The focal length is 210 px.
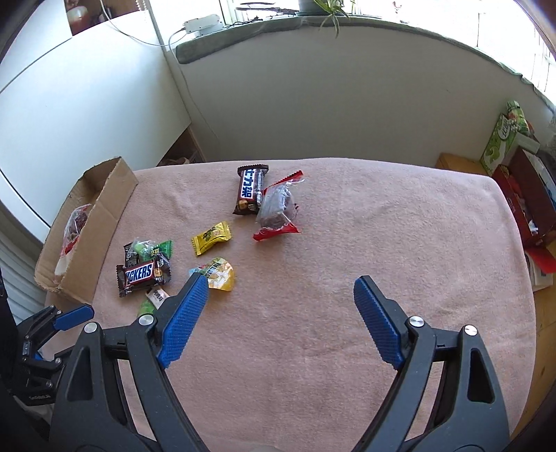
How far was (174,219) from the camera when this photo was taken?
26.7cm

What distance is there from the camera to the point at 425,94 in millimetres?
457

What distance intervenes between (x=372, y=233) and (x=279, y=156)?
63.8 cm

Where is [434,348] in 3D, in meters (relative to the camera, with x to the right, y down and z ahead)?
(0.056, 0.046, 0.051)

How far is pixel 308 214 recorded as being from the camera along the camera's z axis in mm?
236

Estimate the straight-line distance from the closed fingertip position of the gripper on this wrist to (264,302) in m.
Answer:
0.072

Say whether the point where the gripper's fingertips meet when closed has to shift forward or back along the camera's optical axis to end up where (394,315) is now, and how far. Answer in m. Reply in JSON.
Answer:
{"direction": "back", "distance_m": 0.056}

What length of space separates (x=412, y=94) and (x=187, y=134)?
0.835 meters

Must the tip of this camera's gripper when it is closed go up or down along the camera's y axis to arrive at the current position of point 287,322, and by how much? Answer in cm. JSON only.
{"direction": "down", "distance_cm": 5.5}

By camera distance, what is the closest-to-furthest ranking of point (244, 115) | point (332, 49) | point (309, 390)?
point (309, 390), point (332, 49), point (244, 115)

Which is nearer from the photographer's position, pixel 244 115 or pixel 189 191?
pixel 189 191

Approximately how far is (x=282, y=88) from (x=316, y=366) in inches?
26.37

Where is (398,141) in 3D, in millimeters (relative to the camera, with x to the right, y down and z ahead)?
(414, -268, 623)

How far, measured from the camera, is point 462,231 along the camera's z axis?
0.601ft

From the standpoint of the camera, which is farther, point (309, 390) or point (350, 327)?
point (350, 327)

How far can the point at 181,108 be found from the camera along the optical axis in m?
0.671

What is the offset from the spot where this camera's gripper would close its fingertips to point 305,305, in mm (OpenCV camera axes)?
(23, 40, 50)

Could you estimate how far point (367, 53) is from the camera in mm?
421

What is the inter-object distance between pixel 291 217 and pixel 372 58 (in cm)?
55.3

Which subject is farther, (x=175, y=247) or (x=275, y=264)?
(x=175, y=247)

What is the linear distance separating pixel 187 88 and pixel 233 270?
27.82 inches

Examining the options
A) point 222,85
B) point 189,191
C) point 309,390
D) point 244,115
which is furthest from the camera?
point 244,115

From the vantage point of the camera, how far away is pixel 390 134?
2.006 feet

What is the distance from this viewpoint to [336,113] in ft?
1.976

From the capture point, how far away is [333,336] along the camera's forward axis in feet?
0.516

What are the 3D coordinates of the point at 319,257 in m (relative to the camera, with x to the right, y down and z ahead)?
(0.040, 0.038, 0.204)

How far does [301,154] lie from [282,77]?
0.302 meters
